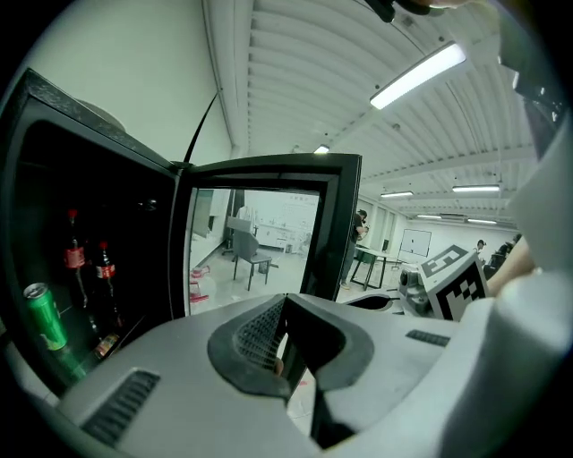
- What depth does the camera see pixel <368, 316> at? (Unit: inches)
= 2.4
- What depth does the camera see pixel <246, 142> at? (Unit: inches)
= 125.1
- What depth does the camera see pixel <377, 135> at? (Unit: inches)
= 76.9
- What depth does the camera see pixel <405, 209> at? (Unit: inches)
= 163.7
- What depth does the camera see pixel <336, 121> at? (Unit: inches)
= 77.6
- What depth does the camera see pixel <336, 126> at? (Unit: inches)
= 83.0
